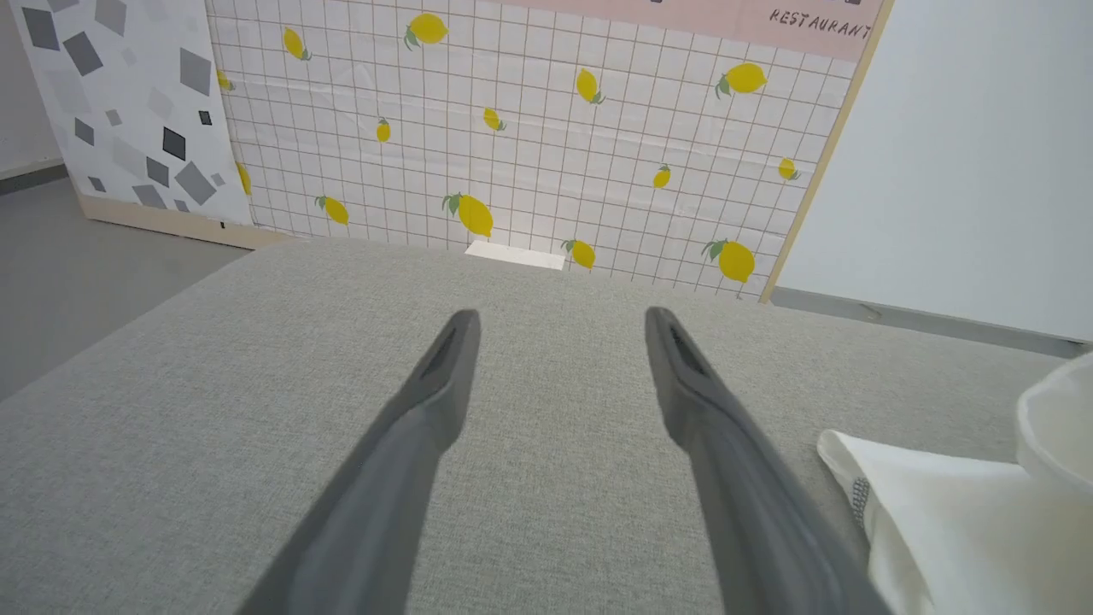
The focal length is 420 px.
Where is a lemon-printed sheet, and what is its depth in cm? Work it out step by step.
Location: (601, 142)
Edge pixels: (222, 92), (812, 179)
Span in pixels = √((812 − 222)² + (179 − 92)²) = 596 px
True span ≈ 126.6 cm
Distance = focal length × true span / span in pixels = 420 × 126.6 / 596 = 89.2 cm
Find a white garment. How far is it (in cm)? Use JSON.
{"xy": [980, 535], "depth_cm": 22.2}
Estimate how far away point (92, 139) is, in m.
0.997
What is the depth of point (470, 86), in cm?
83.4
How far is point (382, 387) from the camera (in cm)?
27.7
